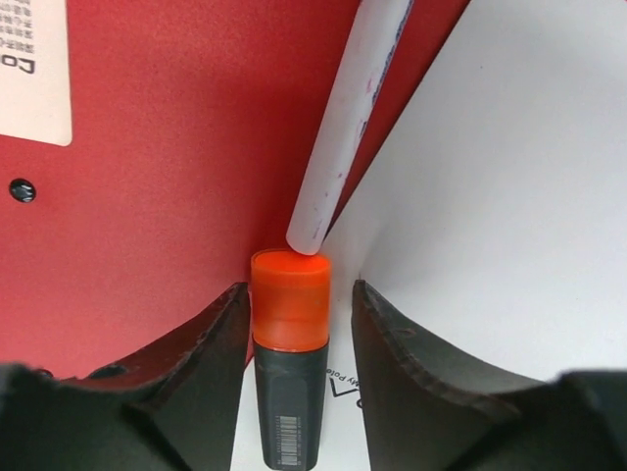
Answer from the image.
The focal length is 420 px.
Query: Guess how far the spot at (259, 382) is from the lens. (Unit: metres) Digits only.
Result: 0.16
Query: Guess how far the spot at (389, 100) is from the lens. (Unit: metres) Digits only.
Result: 0.12
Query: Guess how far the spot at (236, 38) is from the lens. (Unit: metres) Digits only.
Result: 0.11
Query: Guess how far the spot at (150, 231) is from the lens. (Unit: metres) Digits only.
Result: 0.14
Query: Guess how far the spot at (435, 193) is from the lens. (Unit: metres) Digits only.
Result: 0.13
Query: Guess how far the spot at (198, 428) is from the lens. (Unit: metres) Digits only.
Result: 0.07
